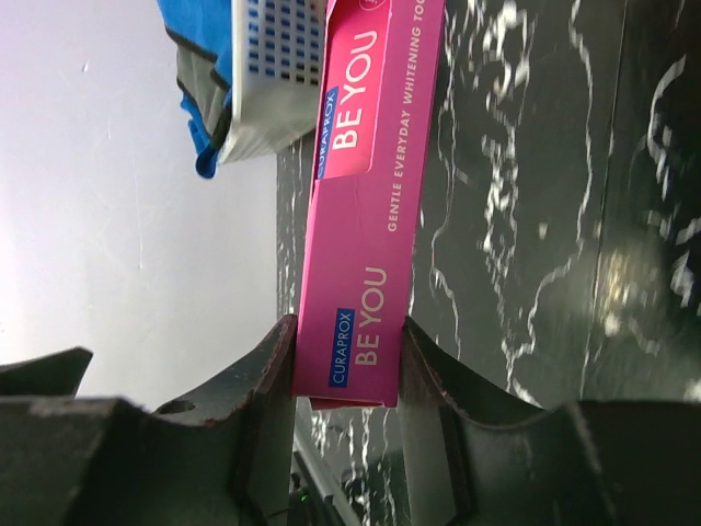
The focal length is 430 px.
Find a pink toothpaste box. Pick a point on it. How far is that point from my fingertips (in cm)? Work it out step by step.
Where the fingertips would meet: at (349, 323), depth: about 14.9 cm
Pink toothpaste box: at (378, 84), depth: about 12.2 cm
Ahead = object depth - fingertip depth = 12.2 - 14.9 = -2.7 cm
Right of the fingertips: about 0.9 cm
Down from the fingertips: about -7.2 cm
Total distance = sqrt(ahead^2 + right^2 + down^2) = sqrt((-2.7)^2 + 0.9^2 + (-7.2)^2) = 7.7 cm
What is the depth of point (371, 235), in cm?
12.0
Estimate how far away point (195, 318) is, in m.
0.74
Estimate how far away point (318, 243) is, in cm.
11.9
